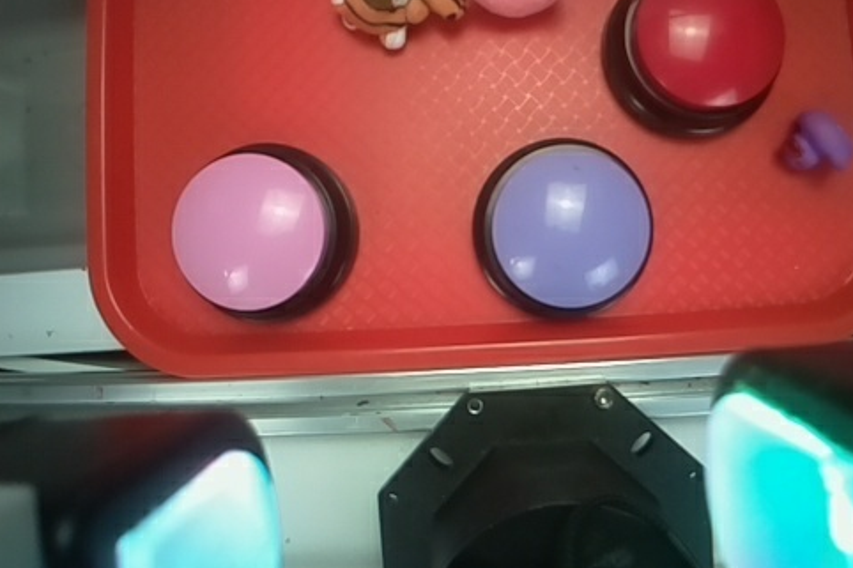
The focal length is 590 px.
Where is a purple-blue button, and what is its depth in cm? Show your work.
Pixel: (565, 222)
Edge pixels: (567, 140), (567, 315)
Apparent span = 315 - 140 = 175 px
Real span ≈ 7.8 cm
Distance from the camera = focal length · real span / apparent span = 590 · 7.8 / 175 = 26.3 cm
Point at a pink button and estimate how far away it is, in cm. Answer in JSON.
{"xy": [253, 234], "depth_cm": 24.7}
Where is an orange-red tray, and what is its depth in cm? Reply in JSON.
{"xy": [438, 87], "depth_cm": 29.4}
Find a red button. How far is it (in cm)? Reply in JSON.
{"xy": [701, 30], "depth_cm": 26.0}
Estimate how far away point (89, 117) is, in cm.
27.4
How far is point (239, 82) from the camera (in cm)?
28.9
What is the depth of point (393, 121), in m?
0.292
